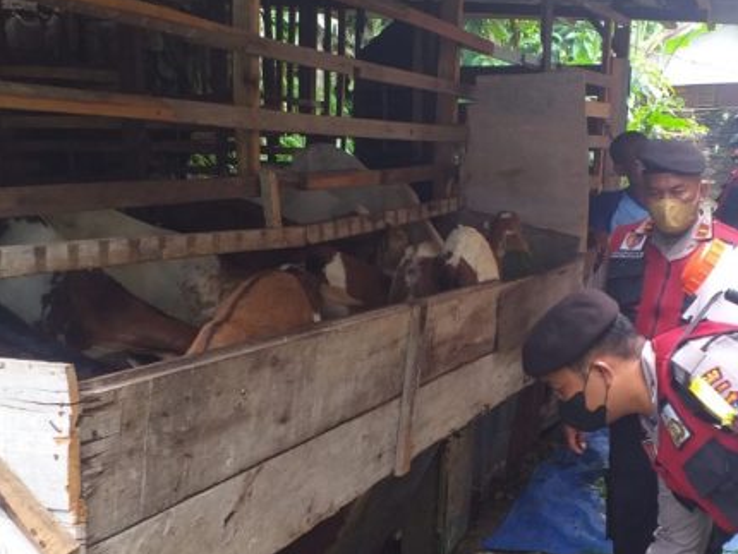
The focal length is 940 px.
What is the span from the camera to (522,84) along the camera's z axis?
14.1 ft

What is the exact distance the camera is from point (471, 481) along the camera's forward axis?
4490 millimetres

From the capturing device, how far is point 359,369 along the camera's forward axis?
2.26m

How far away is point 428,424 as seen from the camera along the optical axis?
108 inches

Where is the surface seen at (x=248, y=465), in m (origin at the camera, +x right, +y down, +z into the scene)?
(-0.24, 0.37, 1.83)

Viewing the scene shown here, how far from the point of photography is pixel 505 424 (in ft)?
16.6

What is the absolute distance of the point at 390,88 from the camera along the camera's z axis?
6114 millimetres

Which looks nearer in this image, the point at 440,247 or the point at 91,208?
the point at 91,208

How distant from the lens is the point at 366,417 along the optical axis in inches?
92.3

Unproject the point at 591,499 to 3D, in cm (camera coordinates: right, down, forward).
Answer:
(118, 118, 486)

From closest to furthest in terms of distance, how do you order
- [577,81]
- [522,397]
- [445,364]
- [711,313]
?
[711,313]
[445,364]
[577,81]
[522,397]

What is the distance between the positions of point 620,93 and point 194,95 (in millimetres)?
2790

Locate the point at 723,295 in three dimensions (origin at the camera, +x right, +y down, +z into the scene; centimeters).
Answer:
(79, 4, 207)

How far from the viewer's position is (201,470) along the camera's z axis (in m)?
1.69

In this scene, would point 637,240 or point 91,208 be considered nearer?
point 91,208

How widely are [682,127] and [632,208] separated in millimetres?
7212

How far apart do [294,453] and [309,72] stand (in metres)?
5.43

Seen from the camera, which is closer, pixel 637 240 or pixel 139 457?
pixel 139 457

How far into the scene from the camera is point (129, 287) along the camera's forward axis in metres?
2.47

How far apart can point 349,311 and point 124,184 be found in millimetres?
757

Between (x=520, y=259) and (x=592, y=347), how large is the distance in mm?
1816

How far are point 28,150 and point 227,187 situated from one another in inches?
83.5

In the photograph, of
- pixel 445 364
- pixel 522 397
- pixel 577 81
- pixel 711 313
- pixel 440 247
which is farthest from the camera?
pixel 522 397
